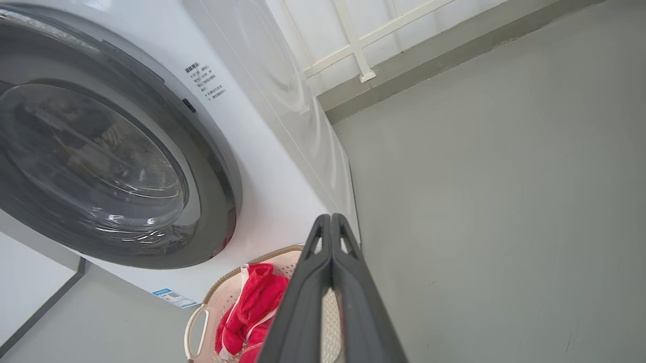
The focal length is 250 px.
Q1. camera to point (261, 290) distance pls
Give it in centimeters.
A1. 48.2

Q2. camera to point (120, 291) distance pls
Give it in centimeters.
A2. 102.7

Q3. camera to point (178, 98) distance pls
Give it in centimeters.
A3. 30.8

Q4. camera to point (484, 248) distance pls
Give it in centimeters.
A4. 46.2

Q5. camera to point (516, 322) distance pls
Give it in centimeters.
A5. 36.2

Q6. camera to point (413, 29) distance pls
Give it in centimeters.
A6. 112.3

